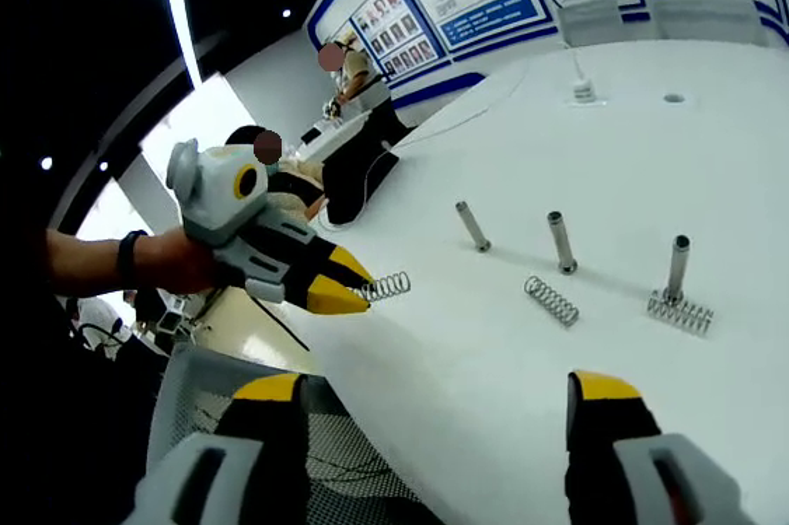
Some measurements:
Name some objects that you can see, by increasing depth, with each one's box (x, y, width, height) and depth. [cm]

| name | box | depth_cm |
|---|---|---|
| metal pin | [664, 235, 27, 70] | 13.4 |
| metal pin | [548, 211, 29, 63] | 22.7 |

